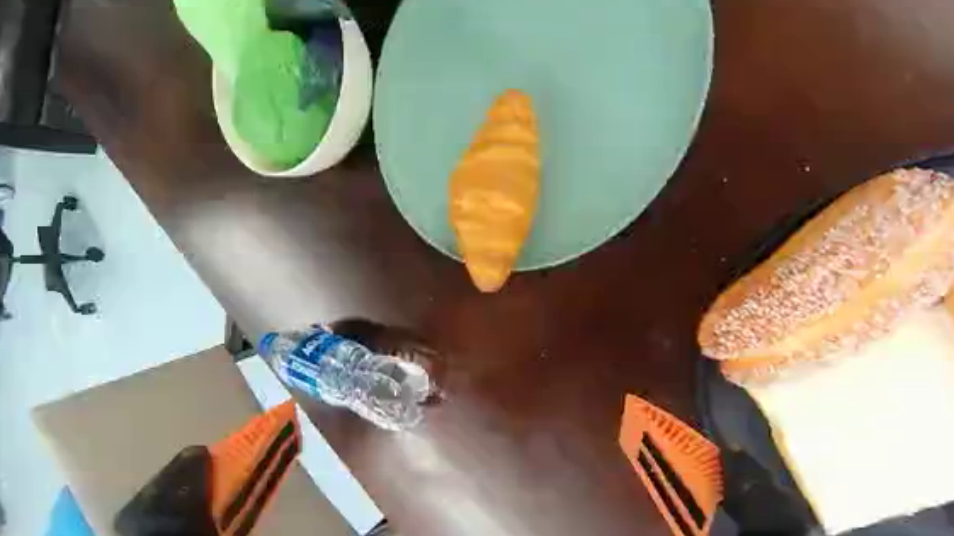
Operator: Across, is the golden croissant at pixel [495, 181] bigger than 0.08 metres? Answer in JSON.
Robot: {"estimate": false}
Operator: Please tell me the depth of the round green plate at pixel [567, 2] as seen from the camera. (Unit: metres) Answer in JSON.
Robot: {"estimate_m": 0.281}
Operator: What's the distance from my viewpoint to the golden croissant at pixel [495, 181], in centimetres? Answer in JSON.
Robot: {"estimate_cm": 27.9}
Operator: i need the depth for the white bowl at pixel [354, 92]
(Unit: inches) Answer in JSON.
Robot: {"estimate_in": 12.9}
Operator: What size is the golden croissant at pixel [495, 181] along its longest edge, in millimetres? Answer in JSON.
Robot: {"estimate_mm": 140}
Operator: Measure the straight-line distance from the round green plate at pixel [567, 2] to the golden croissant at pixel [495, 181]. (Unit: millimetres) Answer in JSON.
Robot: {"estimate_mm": 136}
